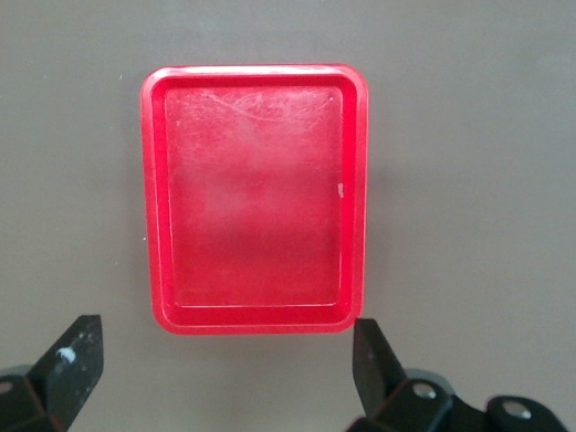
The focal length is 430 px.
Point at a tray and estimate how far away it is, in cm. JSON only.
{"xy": [253, 150], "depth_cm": 53.6}
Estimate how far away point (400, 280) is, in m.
0.57
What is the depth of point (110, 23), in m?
0.51
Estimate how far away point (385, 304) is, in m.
0.57
